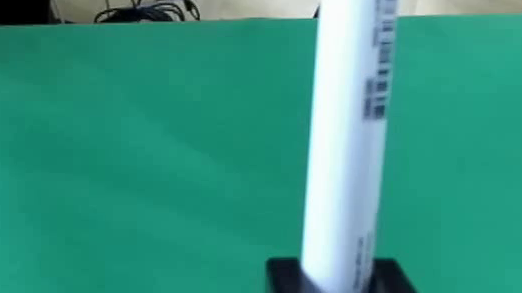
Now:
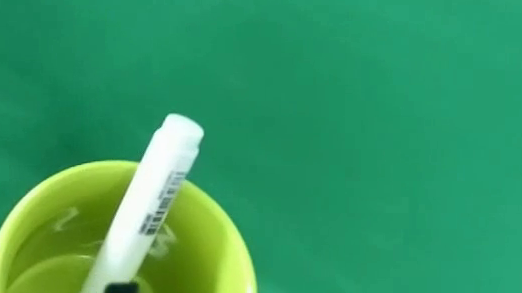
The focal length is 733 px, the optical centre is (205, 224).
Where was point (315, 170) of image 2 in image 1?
out of view
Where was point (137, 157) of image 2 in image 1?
out of view
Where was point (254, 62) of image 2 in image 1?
out of view
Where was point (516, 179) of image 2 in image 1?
out of view
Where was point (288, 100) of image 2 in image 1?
out of view
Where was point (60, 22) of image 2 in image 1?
out of view
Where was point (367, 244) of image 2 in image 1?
out of view
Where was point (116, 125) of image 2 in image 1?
out of view
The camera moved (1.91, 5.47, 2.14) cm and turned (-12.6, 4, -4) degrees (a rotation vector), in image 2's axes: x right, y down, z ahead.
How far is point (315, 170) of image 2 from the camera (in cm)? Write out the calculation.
Match in image 1: out of view, so can't triangulate
Estimated depth ~ 38.3 cm
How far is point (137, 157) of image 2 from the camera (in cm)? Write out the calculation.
Match in image 1: out of view, so can't triangulate
Estimated depth ~ 35.0 cm
